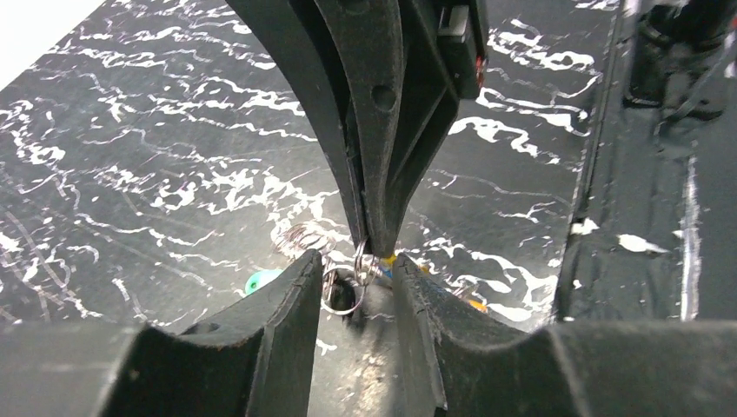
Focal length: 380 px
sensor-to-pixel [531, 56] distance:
36.6 centimeters.
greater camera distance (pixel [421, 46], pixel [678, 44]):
Pixel [678, 44].
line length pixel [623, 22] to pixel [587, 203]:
22.1 centimeters.
